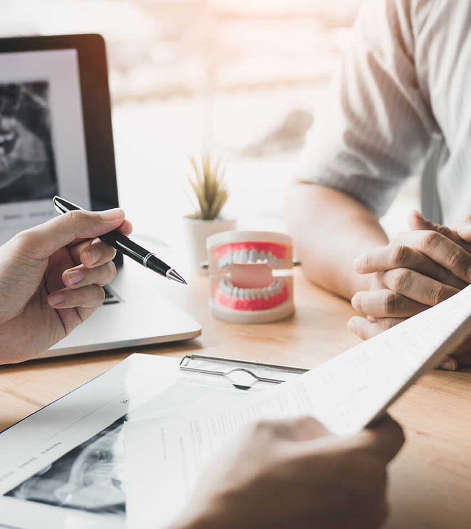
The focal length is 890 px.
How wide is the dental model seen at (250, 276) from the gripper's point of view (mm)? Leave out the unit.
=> 78
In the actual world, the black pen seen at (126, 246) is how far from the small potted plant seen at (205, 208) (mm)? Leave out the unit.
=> 272
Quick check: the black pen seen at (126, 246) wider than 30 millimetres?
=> no
